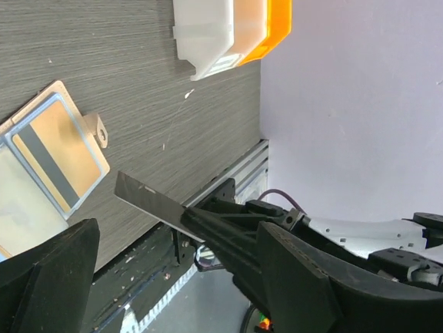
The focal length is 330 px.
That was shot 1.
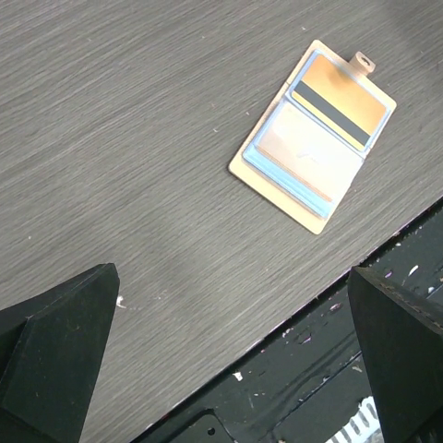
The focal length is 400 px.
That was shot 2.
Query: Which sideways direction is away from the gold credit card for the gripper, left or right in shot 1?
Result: right
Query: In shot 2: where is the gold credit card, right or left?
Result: right
